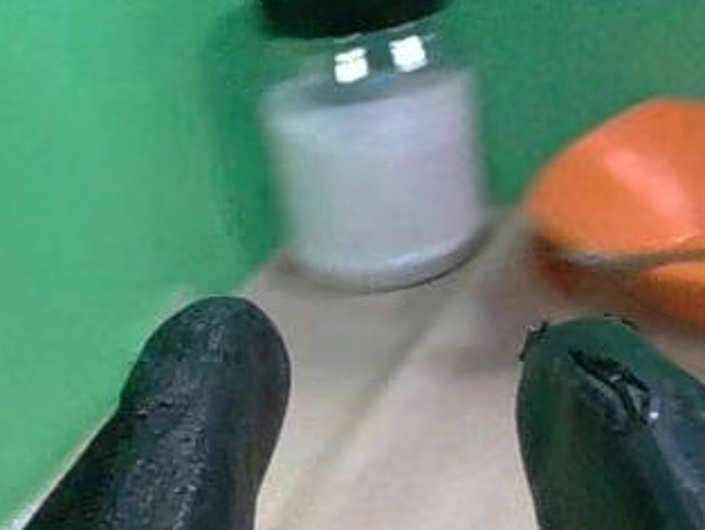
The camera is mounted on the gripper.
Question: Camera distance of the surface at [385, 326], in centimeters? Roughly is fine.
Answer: About 45 centimeters.

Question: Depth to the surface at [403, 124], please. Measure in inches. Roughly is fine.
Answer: About 18 inches.

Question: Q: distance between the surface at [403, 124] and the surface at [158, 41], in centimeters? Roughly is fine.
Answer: About 12 centimeters.

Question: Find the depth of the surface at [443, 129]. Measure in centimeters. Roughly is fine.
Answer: About 46 centimeters.

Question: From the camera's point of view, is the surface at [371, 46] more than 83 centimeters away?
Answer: No.

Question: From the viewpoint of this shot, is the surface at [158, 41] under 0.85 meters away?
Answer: Yes.

